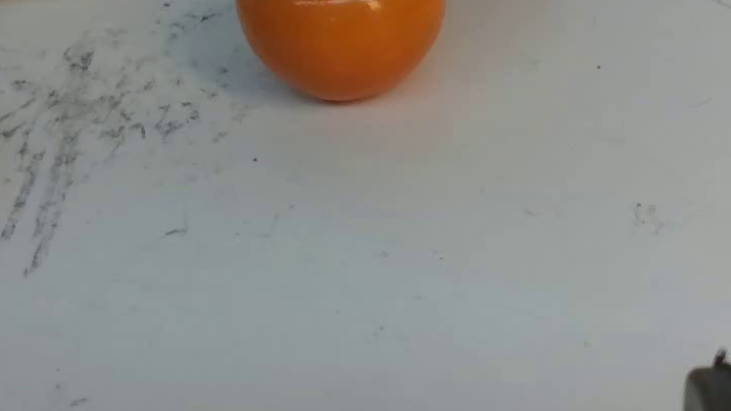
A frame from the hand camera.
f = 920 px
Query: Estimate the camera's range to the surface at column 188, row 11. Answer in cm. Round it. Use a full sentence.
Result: Measured from the camera, the surface at column 188, row 11 is 46 cm away.
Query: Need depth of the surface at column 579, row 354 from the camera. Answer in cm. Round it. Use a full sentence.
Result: The camera is separated from the surface at column 579, row 354 by 28 cm.
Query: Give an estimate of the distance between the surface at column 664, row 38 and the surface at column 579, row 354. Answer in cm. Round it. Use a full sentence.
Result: The distance from the surface at column 664, row 38 to the surface at column 579, row 354 is 18 cm.
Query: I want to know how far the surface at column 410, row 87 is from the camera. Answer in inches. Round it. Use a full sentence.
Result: The surface at column 410, row 87 sits 15 in from the camera.
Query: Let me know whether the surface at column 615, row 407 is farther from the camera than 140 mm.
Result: Yes.
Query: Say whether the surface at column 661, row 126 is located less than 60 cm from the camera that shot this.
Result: Yes.
